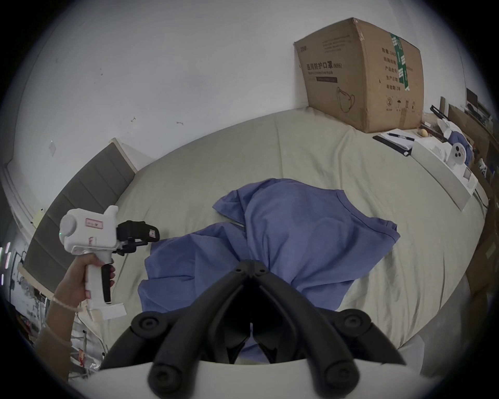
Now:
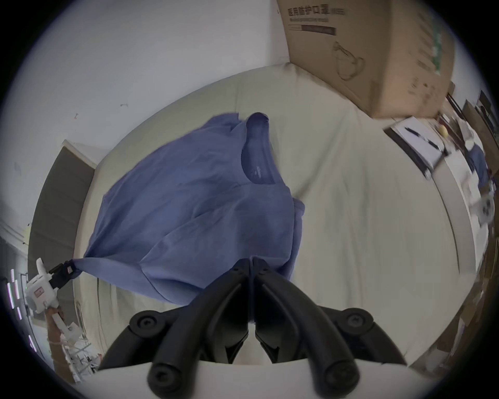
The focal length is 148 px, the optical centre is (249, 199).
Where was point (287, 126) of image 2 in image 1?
[312, 139]
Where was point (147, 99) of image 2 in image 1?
[200, 123]
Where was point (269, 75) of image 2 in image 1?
[295, 115]
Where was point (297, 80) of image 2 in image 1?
[315, 118]
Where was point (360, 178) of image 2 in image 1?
[358, 156]
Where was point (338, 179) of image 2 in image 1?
[345, 156]
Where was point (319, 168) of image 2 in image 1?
[334, 153]
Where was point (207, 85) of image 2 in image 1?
[249, 120]
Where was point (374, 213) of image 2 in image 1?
[369, 168]
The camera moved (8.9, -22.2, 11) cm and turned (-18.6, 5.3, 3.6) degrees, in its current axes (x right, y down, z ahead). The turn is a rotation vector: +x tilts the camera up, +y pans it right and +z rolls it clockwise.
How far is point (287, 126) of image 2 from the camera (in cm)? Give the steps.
Same point in image 1: (312, 139)
Lens distortion: too large to triangulate
Depth by eye ≈ 29.5 cm
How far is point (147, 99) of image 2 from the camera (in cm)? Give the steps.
Same point in image 1: (200, 123)
Lens distortion: too large to triangulate
Depth by eye ≈ 54.7 cm
